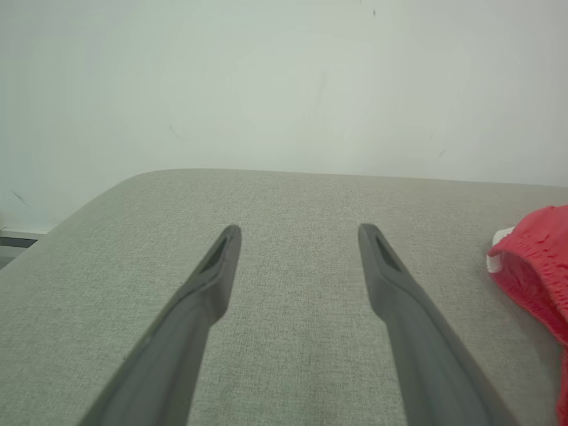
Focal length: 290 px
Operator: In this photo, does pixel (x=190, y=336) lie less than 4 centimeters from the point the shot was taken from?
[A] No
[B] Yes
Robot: [A] No
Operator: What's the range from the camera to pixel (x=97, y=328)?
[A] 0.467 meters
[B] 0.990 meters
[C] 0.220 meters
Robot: [C] 0.220 meters
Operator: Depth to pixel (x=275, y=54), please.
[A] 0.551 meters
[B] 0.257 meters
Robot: [A] 0.551 meters
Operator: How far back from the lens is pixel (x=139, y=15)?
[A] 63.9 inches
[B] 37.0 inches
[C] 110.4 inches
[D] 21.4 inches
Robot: [D] 21.4 inches
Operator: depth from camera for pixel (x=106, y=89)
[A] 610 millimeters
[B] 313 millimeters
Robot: [A] 610 millimeters
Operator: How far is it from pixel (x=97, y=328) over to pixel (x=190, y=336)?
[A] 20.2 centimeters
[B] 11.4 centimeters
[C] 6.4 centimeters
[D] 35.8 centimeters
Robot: [A] 20.2 centimeters
